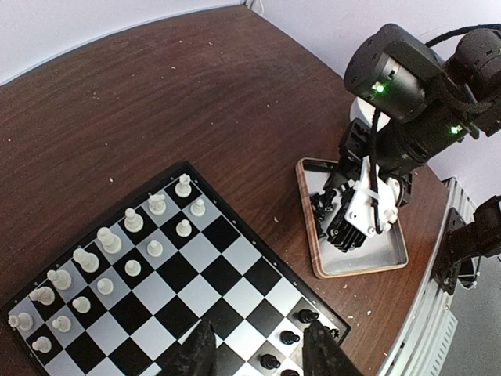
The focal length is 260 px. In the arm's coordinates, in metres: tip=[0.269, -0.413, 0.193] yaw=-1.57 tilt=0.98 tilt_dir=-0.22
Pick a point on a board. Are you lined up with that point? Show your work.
Board: at (218, 274)
Where the gripper would land if lowered vertically: (203, 330)
Offset right in the image ≈ 0.009 m
Offset up in the image ≈ 0.058 m
Image right, in the arm's axes = (cos(yaw), sin(yaw)) = (cos(-1.57), sin(-1.57)) = (0.001, -1.000)
Image up, in the arm's axes = (-sin(yaw), cos(yaw)) = (1.000, 0.001)
Move = offset right × image right + offset up × image up = 0.009 × (0.001, -1.000) + 0.058 × (1.000, 0.001) = (0.058, -0.009) m
Target = tip + move = (0.269, -0.413) + (0.058, -0.009) = (0.327, -0.422) m
Distance to move = √(0.058² + (-0.009)²) = 0.059 m
Lined up (within 0.02 m)? 0.059 ≥ 0.02, so no
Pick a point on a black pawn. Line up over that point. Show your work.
Black pawn: at (268, 362)
Where the gripper would land if lowered vertically: (203, 330)
Offset right in the image ≈ 0.064 m
Offset up in the image ≈ -0.031 m
Image right, in the arm's axes = (cos(yaw), sin(yaw)) = (cos(-1.57), sin(-1.57)) = (0.001, -1.000)
Image up, in the arm's axes = (-sin(yaw), cos(yaw)) = (1.000, 0.001)
Move = offset right × image right + offset up × image up = 0.064 × (0.001, -1.000) + (-0.031) × (1.000, 0.001) = (-0.031, -0.064) m
Target = tip + move = (0.269, -0.413) + (-0.031, -0.064) = (0.238, -0.477) m
Distance to move = √((-0.031)² + (-0.064)²) = 0.071 m
Lined up already (within 0.02 m)? 0.071 ≥ 0.02, so no
